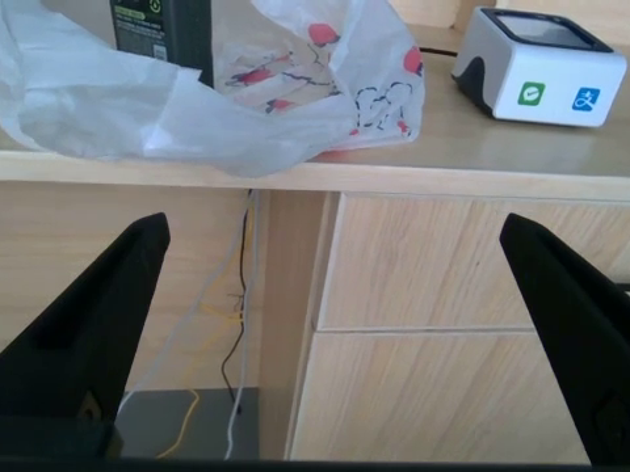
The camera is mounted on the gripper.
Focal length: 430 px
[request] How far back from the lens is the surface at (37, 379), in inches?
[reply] 2.7in.
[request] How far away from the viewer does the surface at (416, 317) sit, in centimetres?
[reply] 36.0cm.
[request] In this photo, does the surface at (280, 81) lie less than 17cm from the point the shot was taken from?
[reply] No.
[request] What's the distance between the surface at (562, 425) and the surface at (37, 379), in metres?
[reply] 0.590m.
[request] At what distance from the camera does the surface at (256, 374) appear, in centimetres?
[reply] 106.1cm.
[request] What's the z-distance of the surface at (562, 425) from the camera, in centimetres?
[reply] 50.6cm.
